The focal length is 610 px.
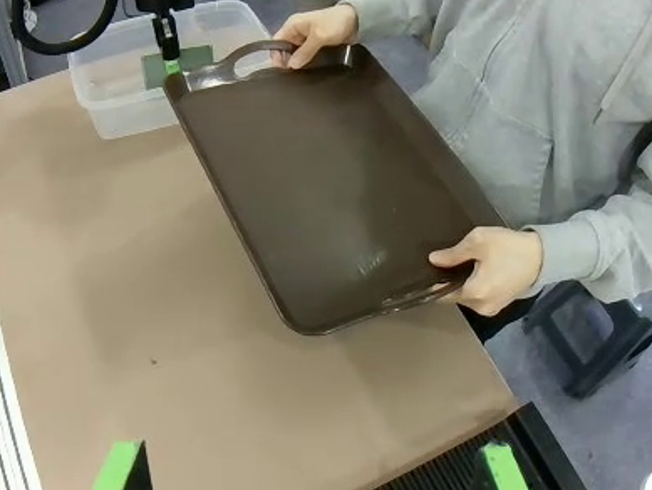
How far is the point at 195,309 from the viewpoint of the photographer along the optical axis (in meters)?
0.777

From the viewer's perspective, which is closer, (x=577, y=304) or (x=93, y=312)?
(x=93, y=312)

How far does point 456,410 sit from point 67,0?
8.824 feet

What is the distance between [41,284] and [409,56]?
2.072 metres

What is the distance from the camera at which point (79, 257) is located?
31.74 inches

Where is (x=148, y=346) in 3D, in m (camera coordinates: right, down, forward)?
(-0.228, 0.129, 0.741)

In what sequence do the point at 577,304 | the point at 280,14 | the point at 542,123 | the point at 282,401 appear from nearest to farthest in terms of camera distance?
1. the point at 542,123
2. the point at 282,401
3. the point at 577,304
4. the point at 280,14

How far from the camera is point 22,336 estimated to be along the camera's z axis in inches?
28.69

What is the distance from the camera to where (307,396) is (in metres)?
0.725

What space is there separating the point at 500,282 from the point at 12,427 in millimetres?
709

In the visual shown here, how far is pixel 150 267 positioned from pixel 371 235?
332 millimetres

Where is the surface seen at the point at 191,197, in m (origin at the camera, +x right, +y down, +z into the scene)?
(-0.200, -0.073, 0.882)

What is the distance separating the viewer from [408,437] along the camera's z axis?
70.7 cm

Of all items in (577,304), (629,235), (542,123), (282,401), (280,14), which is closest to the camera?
(629,235)

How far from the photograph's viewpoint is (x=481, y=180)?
75.6cm

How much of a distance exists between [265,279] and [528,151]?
0.347m

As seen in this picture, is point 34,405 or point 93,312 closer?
point 34,405

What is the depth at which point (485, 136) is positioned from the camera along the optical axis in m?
0.714

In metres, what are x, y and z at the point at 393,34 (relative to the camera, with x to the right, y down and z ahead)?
(0.101, -0.316, 0.861)

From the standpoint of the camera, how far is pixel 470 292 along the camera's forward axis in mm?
592

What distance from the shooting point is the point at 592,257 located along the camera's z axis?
0.598 m

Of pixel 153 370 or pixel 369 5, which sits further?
pixel 369 5

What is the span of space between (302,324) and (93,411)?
12.51 inches
